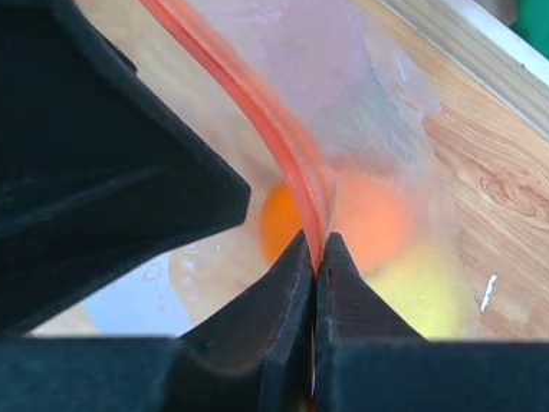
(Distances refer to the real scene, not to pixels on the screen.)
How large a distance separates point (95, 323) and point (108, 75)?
29.9 cm

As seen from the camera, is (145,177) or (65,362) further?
(145,177)

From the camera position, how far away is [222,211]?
5.68 inches

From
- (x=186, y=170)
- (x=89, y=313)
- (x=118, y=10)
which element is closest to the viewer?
(x=186, y=170)

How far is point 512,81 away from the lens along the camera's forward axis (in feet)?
1.208

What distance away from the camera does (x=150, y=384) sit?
33 millimetres

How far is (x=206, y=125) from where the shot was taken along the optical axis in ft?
1.277

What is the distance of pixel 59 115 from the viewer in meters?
0.099

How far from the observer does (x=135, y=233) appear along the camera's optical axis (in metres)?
0.129

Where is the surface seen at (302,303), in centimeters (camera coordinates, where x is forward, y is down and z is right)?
(9.7, 1.7, 0.5)

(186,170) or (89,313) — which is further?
(89,313)

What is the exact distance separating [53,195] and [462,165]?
13.11 inches

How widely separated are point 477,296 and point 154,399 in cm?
37.2

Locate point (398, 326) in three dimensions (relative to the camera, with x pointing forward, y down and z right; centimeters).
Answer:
(8.4, 1.8, 1.9)

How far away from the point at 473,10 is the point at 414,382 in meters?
0.368

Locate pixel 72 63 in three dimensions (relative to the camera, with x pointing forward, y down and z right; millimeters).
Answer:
(94, -23, -33)

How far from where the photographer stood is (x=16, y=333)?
10.8 cm

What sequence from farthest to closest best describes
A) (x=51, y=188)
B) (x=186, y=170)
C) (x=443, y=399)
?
1. (x=186, y=170)
2. (x=51, y=188)
3. (x=443, y=399)

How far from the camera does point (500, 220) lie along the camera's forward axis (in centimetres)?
38.1

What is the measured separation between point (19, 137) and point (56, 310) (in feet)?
0.120

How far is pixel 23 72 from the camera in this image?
9.0 cm
